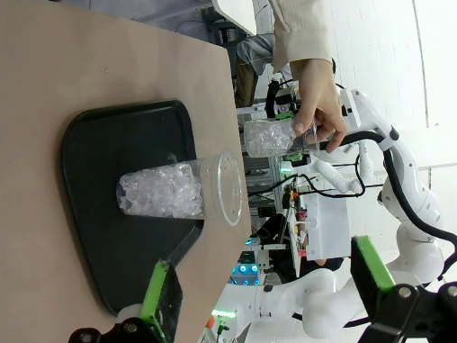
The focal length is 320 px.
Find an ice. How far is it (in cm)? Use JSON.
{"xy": [164, 191], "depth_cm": 36.6}
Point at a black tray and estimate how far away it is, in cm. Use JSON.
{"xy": [110, 142], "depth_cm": 38.3}
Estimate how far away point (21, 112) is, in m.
0.25
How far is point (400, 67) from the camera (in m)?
3.51
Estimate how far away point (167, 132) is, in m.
0.54
